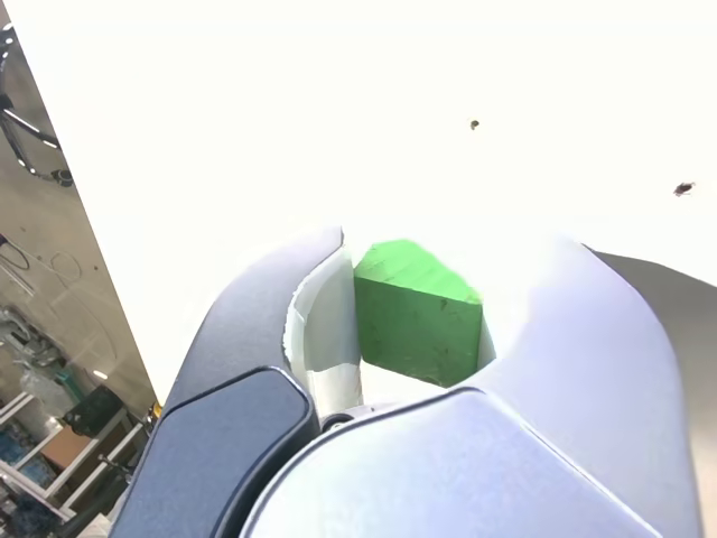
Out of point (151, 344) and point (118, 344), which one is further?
point (118, 344)

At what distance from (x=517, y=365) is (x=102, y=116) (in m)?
0.21

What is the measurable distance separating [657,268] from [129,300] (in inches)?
12.22

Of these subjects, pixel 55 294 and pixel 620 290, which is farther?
pixel 55 294

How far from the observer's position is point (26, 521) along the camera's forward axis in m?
2.87

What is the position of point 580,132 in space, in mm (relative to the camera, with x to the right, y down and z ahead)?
(60, -37, 116)

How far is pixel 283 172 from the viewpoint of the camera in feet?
0.56

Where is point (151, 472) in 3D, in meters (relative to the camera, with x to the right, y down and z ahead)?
(-0.029, 0.029, 0.062)

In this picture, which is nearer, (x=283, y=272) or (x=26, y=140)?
(x=283, y=272)

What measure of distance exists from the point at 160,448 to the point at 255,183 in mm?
134

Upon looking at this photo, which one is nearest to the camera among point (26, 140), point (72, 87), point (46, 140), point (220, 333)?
point (220, 333)

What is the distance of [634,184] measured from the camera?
117 mm

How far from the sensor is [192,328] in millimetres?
291

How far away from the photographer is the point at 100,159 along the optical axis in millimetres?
222

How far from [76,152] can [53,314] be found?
298.4 centimetres

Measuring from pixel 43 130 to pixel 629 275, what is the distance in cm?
171.8

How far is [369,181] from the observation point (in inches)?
6.16

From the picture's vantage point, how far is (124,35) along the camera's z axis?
0.17 m

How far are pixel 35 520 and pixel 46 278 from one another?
69.14 inches

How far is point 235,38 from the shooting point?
146 mm

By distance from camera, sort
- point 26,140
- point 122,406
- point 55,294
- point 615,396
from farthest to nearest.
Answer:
point 122,406 → point 55,294 → point 26,140 → point 615,396

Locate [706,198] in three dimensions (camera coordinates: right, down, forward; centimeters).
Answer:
(9.0, -1.8, 11.1)

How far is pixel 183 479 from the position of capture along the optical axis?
60 mm
